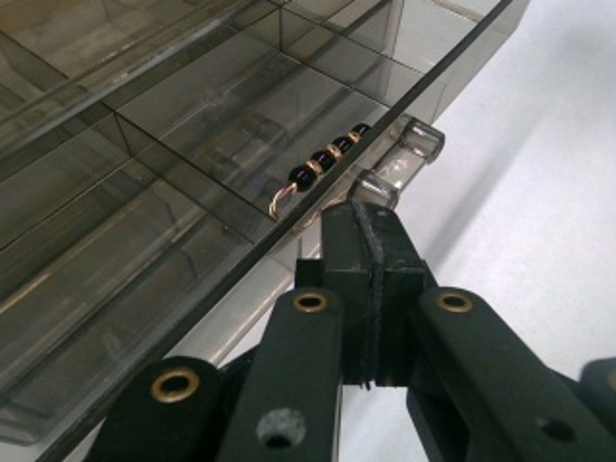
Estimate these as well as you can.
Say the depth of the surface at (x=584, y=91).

Looks like 26.5 cm.

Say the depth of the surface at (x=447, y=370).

Looks like 6.2 cm.

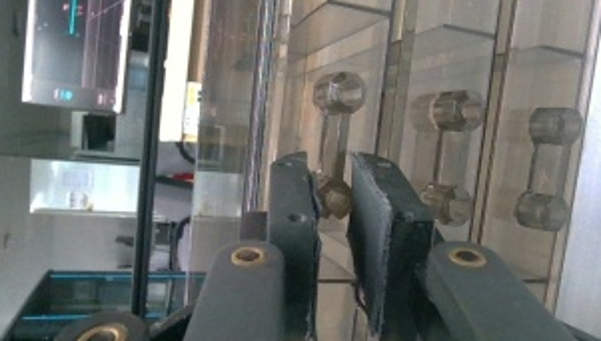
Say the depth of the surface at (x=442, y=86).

Looks like 12.1 cm.

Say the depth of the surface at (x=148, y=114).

Looks like 104.5 cm.

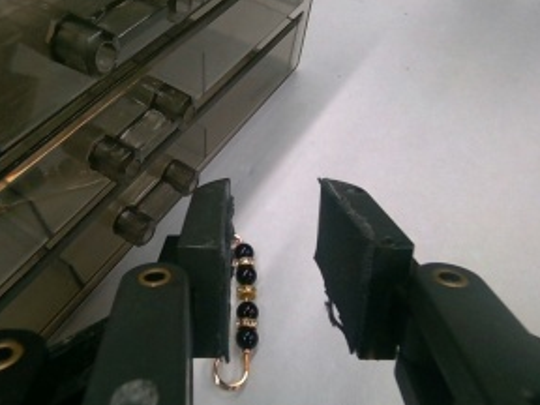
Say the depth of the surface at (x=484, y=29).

Looks like 26.3 cm.

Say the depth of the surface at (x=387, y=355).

Looks like 8.3 cm.

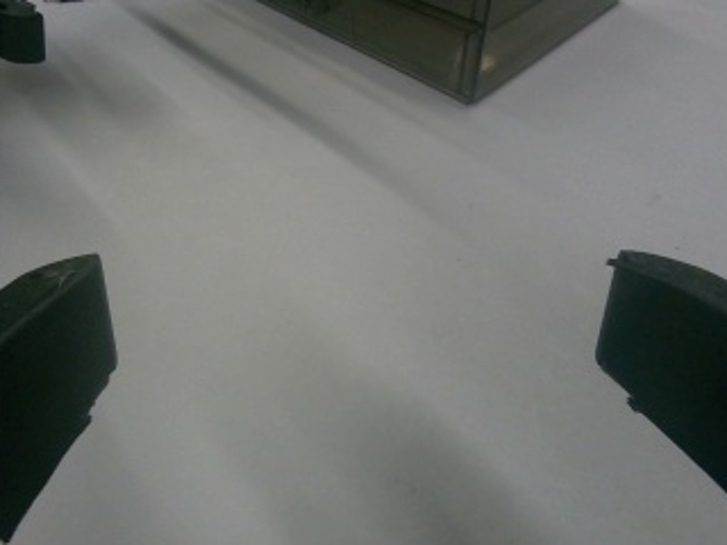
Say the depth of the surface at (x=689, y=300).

Looks like 6.9 cm.

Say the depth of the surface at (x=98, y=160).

Looks like 22.1 cm.

